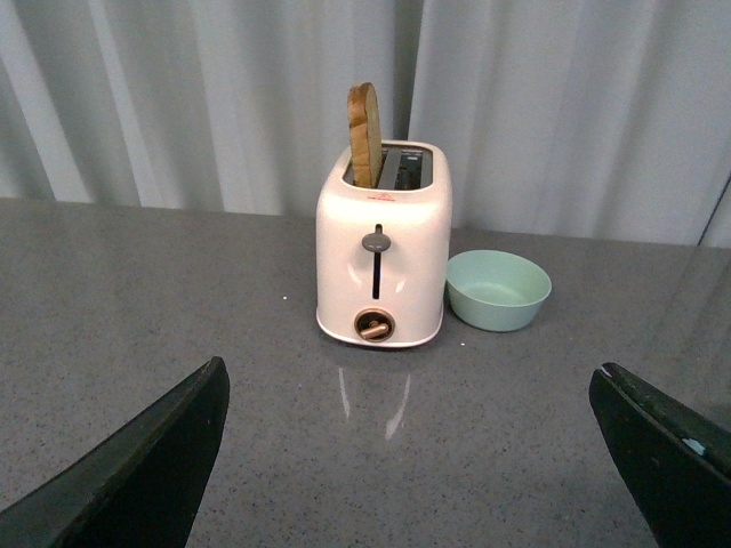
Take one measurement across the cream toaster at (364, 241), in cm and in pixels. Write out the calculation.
Actual span ~ 12.1 cm
Edge pixels: (317, 238), (448, 248)
Apparent span = sqrt((448 - 317)**2 + (248 - 238)**2) = 131 px
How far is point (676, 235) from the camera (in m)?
0.713
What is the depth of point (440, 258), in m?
0.422
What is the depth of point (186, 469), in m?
0.082
